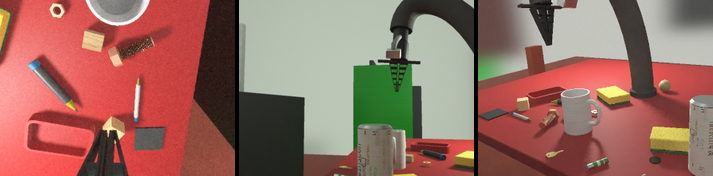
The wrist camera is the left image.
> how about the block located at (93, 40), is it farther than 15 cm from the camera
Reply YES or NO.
YES.
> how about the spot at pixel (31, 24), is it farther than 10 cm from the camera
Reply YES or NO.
YES.
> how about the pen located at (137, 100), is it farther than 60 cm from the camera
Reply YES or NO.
NO.
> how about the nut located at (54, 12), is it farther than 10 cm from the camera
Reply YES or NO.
YES.
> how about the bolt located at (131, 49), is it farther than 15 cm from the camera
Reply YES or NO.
YES.
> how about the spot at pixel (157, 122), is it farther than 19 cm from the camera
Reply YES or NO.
YES.
